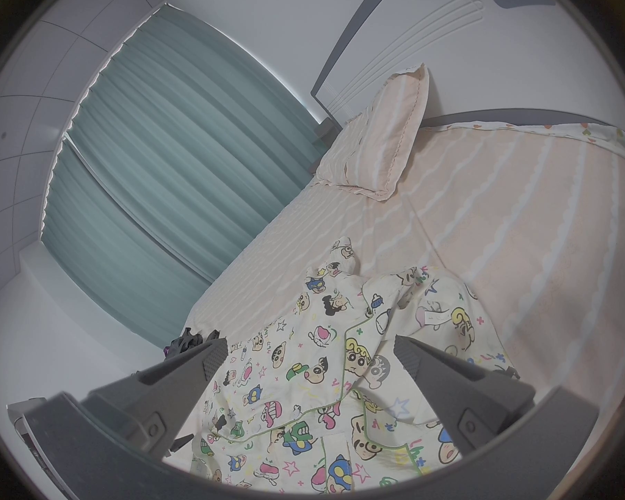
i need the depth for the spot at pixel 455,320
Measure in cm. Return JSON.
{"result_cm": 14.3}
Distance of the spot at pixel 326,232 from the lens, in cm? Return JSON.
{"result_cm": 51.1}
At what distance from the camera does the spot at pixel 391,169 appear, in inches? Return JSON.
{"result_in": 16.6}
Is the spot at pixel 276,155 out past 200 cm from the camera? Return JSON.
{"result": false}
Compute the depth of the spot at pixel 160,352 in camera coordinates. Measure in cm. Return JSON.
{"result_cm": 176.5}
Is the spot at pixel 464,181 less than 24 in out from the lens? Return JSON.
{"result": true}
